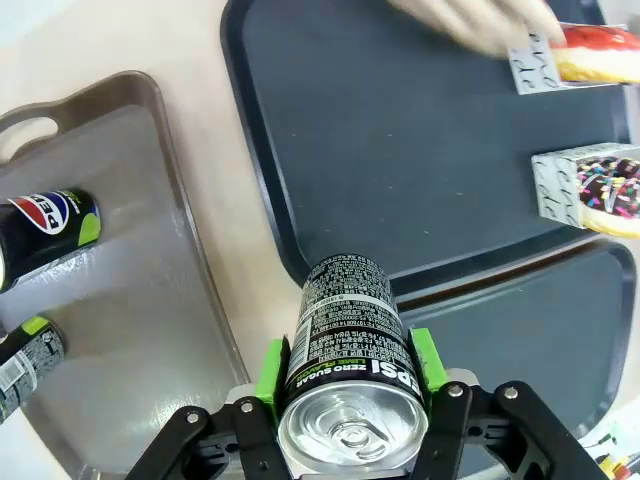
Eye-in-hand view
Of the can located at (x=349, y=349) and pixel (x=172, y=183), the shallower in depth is the can located at (x=349, y=349).
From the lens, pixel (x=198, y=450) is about 8.8 cm away.
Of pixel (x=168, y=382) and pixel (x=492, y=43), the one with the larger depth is pixel (x=168, y=382).
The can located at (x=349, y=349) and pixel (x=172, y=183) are 19.6 cm apart.
